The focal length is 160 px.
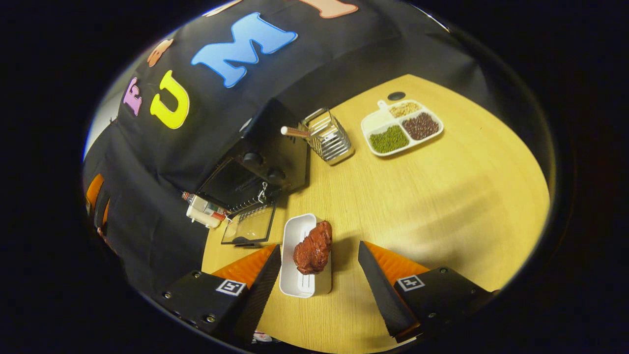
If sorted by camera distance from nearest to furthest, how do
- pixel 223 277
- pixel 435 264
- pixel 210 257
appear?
1. pixel 223 277
2. pixel 435 264
3. pixel 210 257

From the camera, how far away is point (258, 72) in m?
0.386

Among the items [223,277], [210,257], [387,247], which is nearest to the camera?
[223,277]

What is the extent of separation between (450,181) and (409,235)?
10.3cm

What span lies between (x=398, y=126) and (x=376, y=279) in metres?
0.284

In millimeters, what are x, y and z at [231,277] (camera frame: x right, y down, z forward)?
(-58, 75, 76)

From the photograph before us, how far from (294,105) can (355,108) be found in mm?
217

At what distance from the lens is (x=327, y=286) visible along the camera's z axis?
0.173 meters

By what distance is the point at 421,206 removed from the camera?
173 mm

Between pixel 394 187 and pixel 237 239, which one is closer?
pixel 394 187

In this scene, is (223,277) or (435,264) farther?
(435,264)

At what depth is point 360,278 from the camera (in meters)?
0.166

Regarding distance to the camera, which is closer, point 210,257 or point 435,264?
point 435,264

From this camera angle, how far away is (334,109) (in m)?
0.488

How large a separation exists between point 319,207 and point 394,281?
226mm

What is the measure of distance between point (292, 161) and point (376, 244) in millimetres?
244

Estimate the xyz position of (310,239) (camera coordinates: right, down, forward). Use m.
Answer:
(-0.006, 0.079, 0.173)

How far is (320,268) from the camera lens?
15.5 cm

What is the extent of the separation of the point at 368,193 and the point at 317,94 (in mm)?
419

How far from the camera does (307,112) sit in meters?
0.511

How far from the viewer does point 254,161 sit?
273mm

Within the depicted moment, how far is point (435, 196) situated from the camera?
16.5 centimetres

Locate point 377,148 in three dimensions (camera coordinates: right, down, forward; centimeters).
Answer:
(11.2, -6.7, 26.6)
